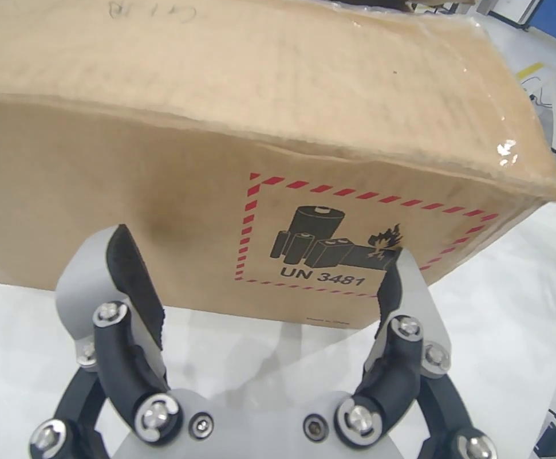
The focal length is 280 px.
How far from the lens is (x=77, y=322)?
0.080 metres

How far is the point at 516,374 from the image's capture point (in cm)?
24.2

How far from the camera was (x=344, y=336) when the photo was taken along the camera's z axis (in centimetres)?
23.5

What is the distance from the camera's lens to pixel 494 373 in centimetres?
23.9

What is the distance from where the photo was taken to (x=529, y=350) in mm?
258

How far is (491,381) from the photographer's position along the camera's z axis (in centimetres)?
23.4

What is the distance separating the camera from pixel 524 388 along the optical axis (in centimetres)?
23.5

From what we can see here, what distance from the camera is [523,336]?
266 mm

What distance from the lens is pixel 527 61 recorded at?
348.4 cm

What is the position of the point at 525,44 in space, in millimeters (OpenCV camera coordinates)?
(3793, -2819, 4080)

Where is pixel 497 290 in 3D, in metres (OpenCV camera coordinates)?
(0.232, 0.065, 0.295)
